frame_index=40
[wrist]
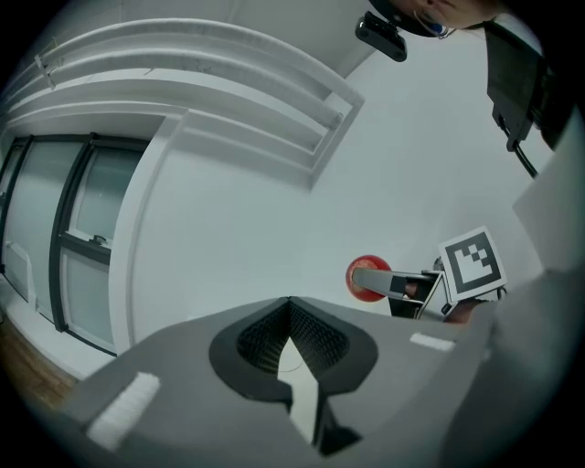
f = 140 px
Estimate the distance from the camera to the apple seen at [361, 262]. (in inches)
~7.7 inches.
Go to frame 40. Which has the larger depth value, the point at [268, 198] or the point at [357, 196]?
The point at [268, 198].
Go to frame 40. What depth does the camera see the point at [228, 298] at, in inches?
~23.9 inches.
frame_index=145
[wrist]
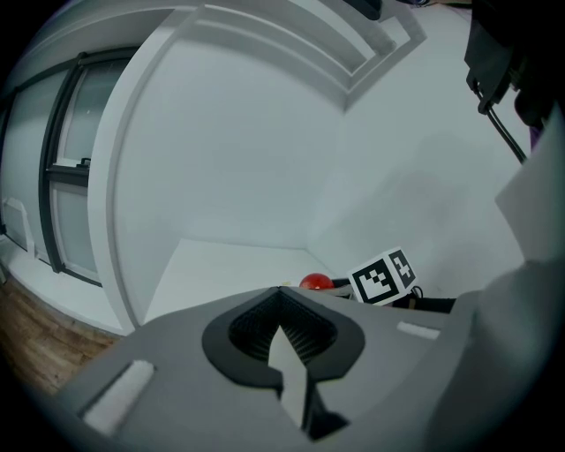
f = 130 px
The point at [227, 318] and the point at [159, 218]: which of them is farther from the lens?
The point at [159, 218].
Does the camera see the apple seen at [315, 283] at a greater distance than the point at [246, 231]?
Nope.
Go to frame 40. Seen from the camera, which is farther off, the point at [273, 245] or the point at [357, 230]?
The point at [273, 245].
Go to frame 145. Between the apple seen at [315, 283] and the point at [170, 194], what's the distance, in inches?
~21.6 inches.
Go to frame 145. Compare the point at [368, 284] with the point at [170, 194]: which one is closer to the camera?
The point at [368, 284].
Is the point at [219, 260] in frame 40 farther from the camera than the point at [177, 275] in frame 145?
Yep.
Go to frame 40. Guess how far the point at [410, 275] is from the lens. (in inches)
~4.7 inches.
